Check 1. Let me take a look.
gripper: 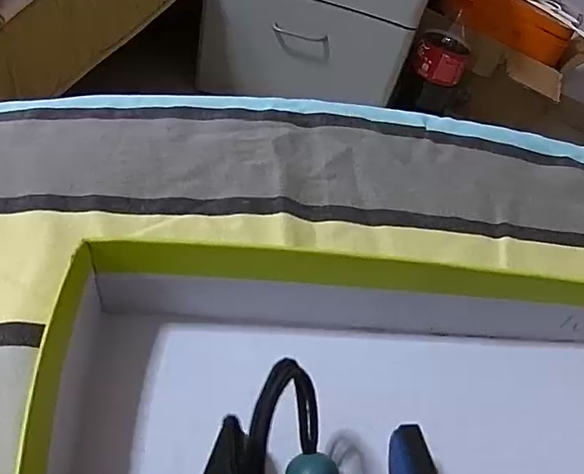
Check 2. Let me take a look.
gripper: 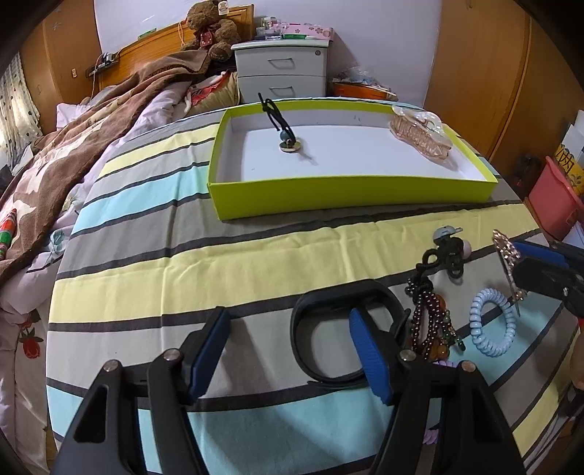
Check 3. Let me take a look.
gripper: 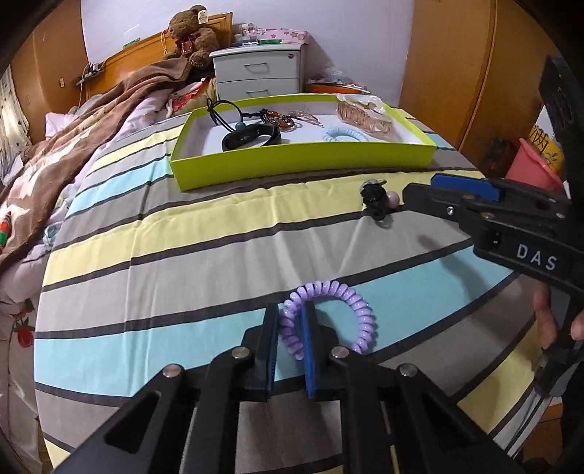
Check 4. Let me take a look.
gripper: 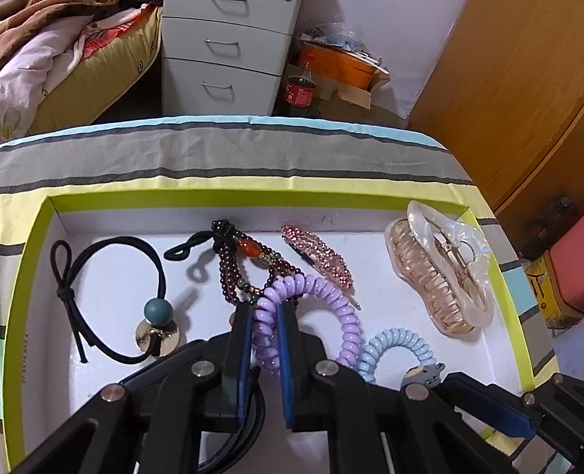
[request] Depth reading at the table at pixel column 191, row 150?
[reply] 195 millimeters
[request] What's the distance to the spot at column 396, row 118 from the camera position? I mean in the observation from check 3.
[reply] 250 millimeters
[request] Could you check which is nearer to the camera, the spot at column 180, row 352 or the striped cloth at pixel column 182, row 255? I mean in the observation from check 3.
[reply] the spot at column 180, row 352
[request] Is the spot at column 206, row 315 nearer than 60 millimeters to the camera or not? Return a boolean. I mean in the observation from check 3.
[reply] false
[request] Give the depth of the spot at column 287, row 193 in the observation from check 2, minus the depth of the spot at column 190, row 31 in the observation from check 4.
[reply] -512 millimeters
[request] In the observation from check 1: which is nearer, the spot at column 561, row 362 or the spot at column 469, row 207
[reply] the spot at column 561, row 362
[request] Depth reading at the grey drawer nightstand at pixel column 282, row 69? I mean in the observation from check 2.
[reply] 713 millimeters
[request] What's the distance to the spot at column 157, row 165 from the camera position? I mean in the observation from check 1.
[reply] 187 millimeters
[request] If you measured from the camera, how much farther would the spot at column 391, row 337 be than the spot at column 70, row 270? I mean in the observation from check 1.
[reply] 40 millimeters
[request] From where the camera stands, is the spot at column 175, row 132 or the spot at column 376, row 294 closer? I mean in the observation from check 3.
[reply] the spot at column 376, row 294
